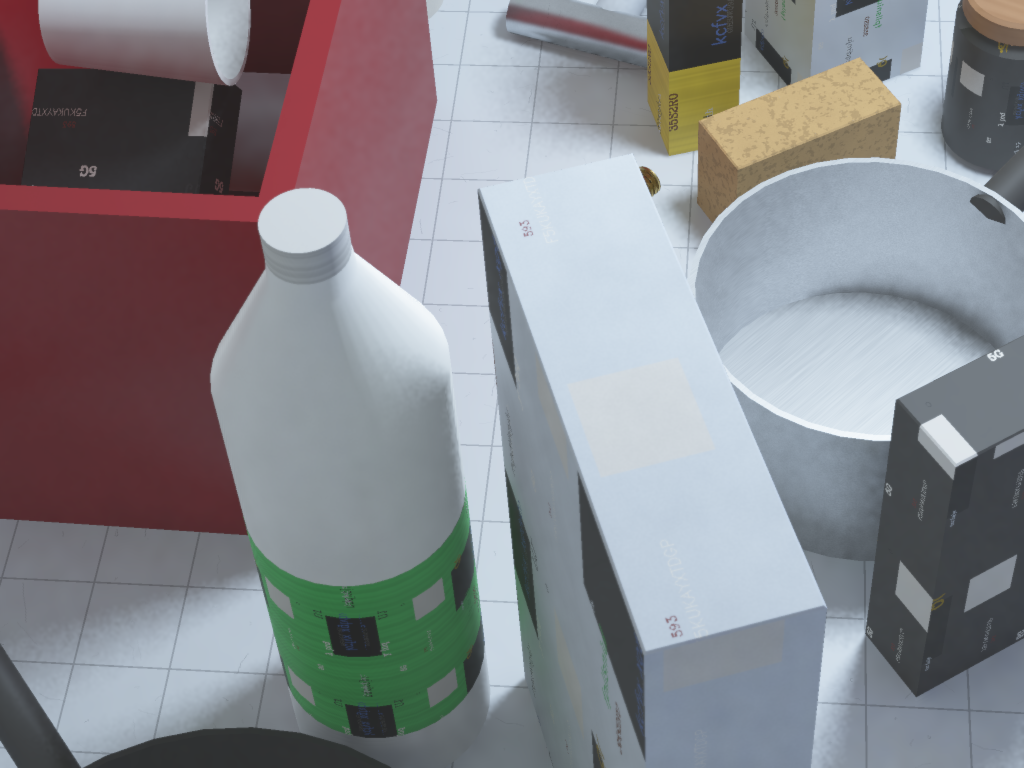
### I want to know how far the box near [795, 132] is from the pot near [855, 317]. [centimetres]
9.8 centimeters

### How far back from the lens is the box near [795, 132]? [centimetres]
110.0 centimeters

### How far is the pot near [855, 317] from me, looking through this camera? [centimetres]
109.7 centimeters

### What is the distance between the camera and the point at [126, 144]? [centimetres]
102.8 centimeters

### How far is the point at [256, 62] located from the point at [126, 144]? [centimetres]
18.2 centimeters

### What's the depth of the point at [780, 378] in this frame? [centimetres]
107.5 centimeters

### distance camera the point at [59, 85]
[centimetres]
104.6 centimeters

